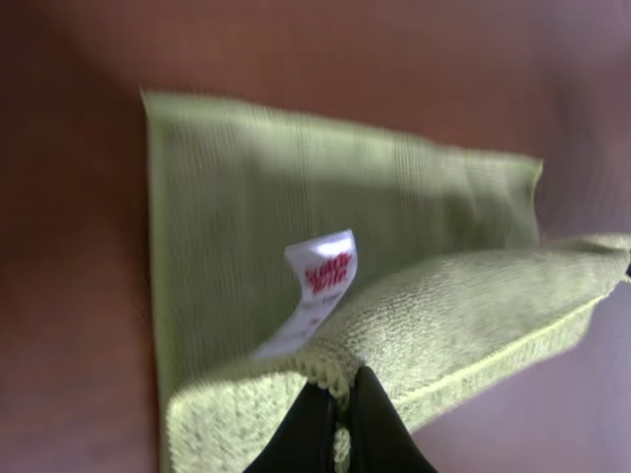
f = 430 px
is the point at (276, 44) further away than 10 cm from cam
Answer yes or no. yes
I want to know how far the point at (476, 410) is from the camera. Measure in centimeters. 27.1
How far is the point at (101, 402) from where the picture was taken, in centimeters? 13.8
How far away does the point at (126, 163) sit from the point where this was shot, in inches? 5.9
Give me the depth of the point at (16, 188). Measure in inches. 5.1
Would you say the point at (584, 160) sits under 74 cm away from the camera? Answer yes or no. yes
